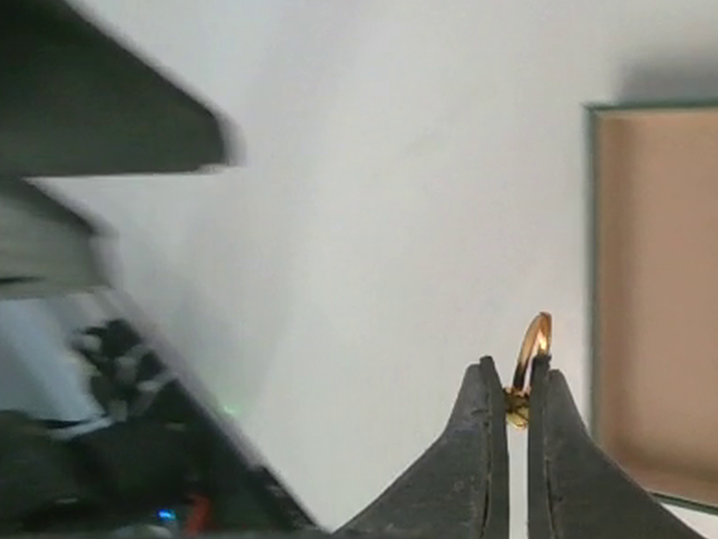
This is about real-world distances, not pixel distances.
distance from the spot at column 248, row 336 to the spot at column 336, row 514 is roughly 11.5 cm
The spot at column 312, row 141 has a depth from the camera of 43.0 cm.
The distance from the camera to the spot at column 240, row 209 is 47.8 cm.
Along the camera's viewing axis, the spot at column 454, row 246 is 37.4 cm out.
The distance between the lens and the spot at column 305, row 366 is 46.1 cm.
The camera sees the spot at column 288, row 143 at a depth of 44.2 cm.
